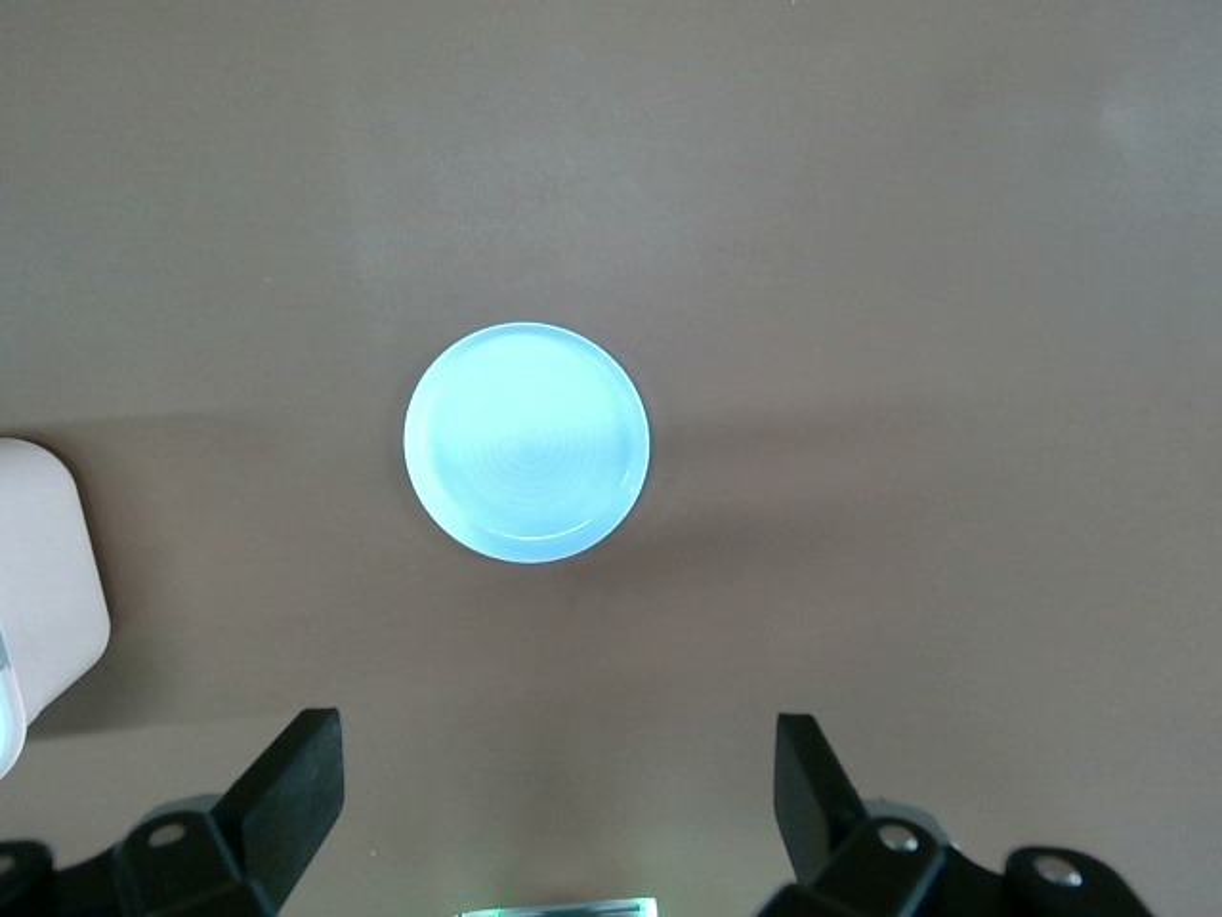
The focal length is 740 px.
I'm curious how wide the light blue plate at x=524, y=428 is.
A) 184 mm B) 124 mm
A

